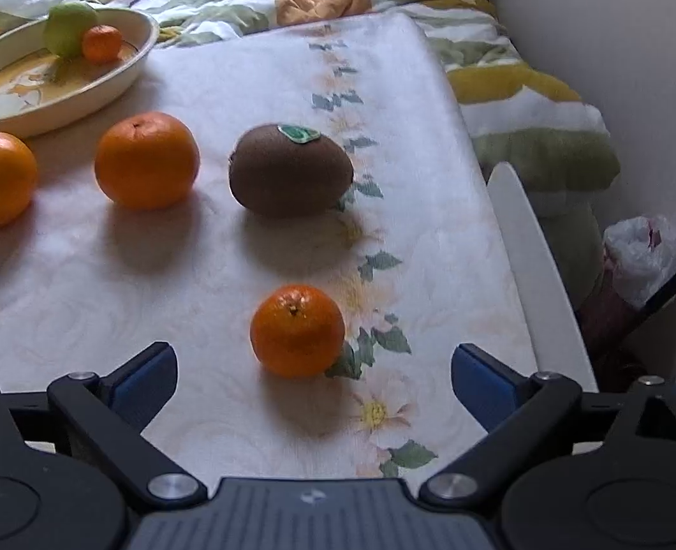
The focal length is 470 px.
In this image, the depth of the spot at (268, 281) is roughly 21.7 centimeters.
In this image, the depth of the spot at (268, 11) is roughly 74.3 centimeters.
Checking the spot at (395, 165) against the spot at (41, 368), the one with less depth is the spot at (41, 368).
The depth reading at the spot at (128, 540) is 4.7 centimeters.
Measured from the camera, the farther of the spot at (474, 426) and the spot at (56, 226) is the spot at (56, 226).
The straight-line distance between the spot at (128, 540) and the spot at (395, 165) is 25.1 centimeters.
